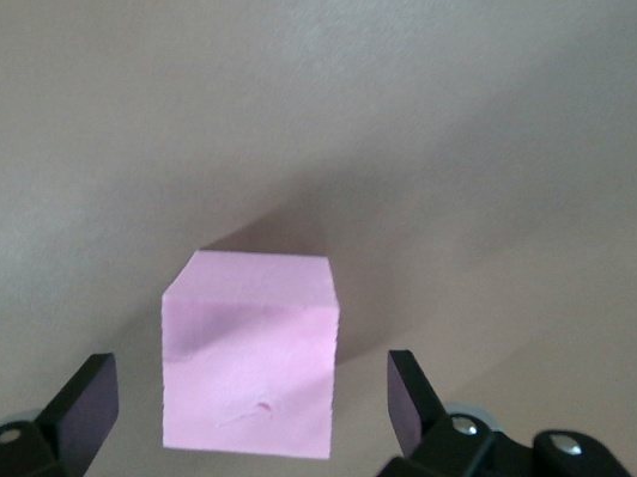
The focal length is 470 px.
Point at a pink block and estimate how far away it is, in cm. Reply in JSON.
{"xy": [249, 318], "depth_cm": 16.4}
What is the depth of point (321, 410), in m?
0.168
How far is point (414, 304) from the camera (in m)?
0.223
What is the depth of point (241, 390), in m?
0.168
